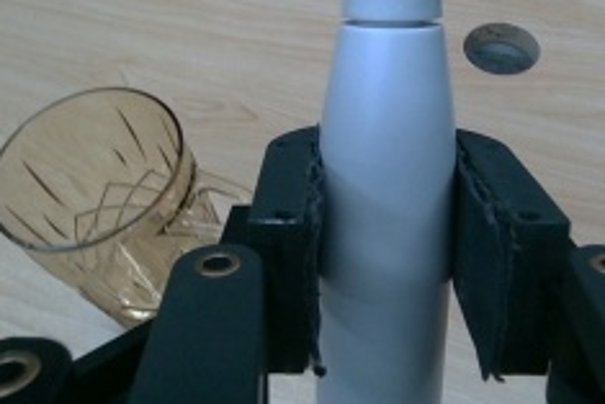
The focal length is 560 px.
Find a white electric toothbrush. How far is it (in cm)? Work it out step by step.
Pixel: (390, 127)
Opposite edges: (320, 138), (454, 139)
Size in the image = √((454 − 320)² + (139 − 138)²) = 134 px
True size ≈ 2.1 cm
Depth = focal length × true size / size in the image = 560 × 2.1 / 134 = 8.8 cm
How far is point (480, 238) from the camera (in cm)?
8.3
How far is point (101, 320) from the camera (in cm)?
28.4
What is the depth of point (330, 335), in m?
0.097
